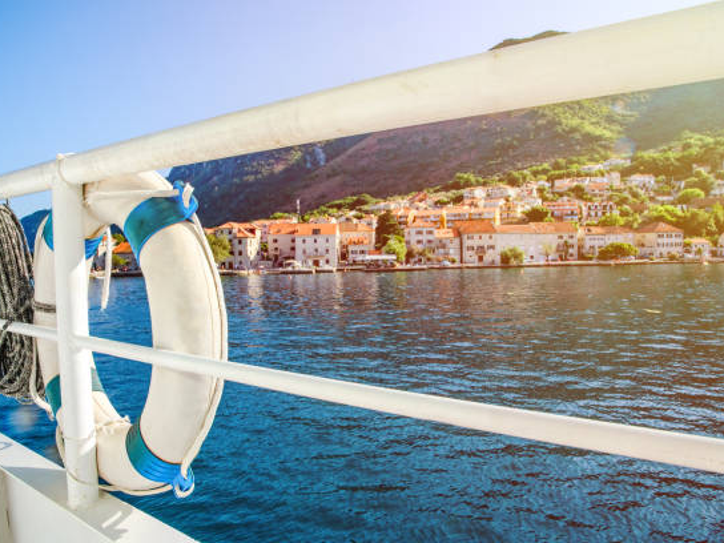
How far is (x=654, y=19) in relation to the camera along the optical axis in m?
0.28

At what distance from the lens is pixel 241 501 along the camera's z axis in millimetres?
5443

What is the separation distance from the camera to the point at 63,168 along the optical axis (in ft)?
2.17

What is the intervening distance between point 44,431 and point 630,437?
9.40 meters

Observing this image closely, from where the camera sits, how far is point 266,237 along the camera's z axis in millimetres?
49453

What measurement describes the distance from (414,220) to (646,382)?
38.9 meters

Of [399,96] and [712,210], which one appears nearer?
[399,96]

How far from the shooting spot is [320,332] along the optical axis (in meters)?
19.5

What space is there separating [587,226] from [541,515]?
5027 centimetres

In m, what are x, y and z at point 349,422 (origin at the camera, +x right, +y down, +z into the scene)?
(-0.22, 2.54, 8.66)

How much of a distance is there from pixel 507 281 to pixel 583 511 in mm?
33879

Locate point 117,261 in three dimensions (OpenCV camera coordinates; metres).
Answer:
(-24.58, -1.01, 51.10)

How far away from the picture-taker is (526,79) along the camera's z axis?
316mm

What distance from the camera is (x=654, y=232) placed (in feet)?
163

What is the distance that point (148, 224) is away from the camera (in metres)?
0.68

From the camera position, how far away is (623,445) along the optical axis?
302mm

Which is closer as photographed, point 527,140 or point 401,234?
point 401,234

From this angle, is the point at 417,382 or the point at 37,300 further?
the point at 417,382

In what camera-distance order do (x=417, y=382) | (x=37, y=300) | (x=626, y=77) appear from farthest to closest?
(x=417, y=382)
(x=37, y=300)
(x=626, y=77)

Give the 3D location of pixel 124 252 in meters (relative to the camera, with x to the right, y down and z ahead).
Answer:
(-26.17, -2.13, 55.95)

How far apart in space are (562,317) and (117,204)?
2567 centimetres

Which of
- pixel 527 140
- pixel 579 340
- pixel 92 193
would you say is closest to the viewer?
pixel 92 193

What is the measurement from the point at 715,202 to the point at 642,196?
20.6ft
